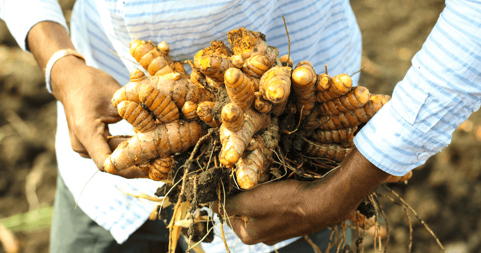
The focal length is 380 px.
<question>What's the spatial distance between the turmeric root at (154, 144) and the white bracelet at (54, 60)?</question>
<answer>25.0 cm</answer>
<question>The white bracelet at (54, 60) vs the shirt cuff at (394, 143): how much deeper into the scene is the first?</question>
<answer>15.5 cm</answer>
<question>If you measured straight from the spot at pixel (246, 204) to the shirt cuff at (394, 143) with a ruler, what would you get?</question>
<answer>19.1 cm</answer>
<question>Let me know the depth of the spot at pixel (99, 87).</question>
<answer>52.6 cm</answer>
